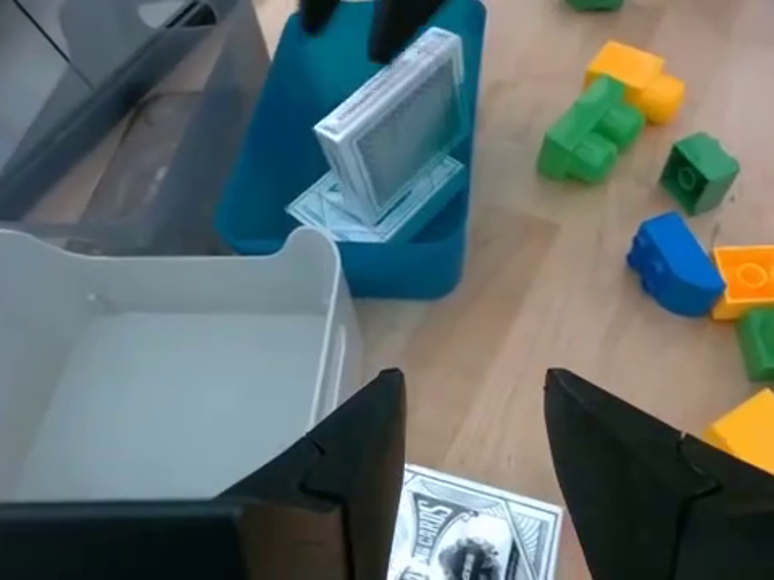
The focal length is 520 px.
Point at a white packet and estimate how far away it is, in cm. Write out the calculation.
Location: (394, 136)
Opposite edges: (337, 181), (464, 73)
Size in the image = √((464 - 337)² + (181 - 73)²) = 167 px
Real size ≈ 9.3 cm
Distance = focal length × real size / size in the image = 520 × 9.3 / 167 = 29.0 cm
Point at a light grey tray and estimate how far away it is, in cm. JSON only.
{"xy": [113, 371], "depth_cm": 30.0}
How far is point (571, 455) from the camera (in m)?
0.089
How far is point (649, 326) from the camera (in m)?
0.274
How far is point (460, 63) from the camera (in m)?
0.282
